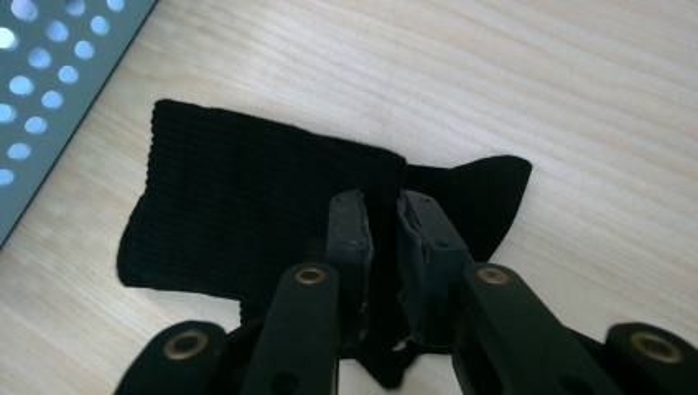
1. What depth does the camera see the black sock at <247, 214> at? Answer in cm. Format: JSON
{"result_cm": 16.8}
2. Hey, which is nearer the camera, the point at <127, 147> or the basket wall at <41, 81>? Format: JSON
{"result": "basket wall at <41, 81>"}
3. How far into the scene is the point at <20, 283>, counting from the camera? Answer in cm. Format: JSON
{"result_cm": 19.0}
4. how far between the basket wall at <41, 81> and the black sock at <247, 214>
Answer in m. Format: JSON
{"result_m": 0.118}
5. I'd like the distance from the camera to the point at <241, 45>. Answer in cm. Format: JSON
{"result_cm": 19.9}
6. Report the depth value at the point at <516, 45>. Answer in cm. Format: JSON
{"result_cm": 18.3}
